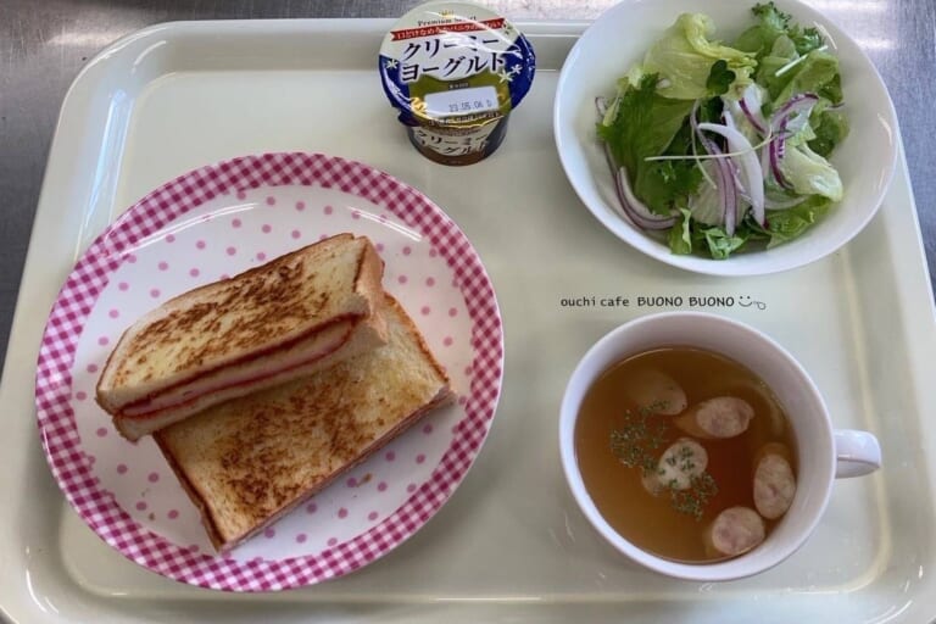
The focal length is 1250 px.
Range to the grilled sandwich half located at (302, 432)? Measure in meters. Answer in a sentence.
From the look of it, the grilled sandwich half located at (302, 432) is 0.536 m from the camera.
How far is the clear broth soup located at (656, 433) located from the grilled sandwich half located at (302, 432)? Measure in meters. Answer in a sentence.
Between the clear broth soup located at (656, 433) and the grilled sandwich half located at (302, 432), the distance is 0.151 m.
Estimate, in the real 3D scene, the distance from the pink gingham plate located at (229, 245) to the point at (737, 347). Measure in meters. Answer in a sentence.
Measured in 3D, the distance from the pink gingham plate located at (229, 245) to the point at (737, 347) is 0.233 m.
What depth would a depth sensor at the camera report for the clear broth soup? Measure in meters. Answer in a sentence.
The camera is separated from the clear broth soup by 0.526 m.
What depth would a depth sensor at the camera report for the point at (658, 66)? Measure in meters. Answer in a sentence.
In camera coordinates, the point at (658, 66) has a depth of 0.588 m.
